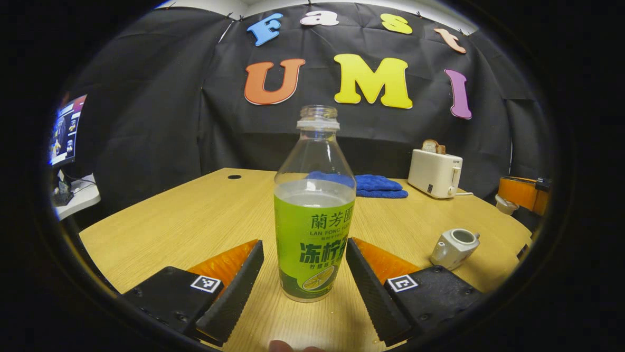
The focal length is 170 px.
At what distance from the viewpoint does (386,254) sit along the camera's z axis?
11.0cm

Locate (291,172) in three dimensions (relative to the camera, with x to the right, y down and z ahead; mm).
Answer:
(-13, -3, 109)

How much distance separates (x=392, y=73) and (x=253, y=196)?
2.488 ft

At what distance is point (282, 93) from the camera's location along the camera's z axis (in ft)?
2.048

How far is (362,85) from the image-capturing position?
1.880ft

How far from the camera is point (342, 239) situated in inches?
4.59

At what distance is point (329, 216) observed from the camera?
0.338ft

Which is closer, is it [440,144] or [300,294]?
[300,294]

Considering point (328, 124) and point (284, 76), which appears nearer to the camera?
point (328, 124)

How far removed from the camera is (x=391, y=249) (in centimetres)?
22.4

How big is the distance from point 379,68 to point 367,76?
8.7 cm

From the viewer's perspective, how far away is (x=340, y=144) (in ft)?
2.073

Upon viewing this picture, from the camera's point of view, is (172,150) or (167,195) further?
(172,150)

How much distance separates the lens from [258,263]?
0.121m

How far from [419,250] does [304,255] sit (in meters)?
0.221

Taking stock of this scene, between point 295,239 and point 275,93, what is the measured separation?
2.297 ft

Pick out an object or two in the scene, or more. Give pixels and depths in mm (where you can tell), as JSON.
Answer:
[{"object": "teapot", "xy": [454, 247]}, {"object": "table", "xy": [188, 219], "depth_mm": 261}, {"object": "water bottle", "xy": [313, 213]}]

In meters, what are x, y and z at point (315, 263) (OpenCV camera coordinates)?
(0.003, 0.075, 0.111)
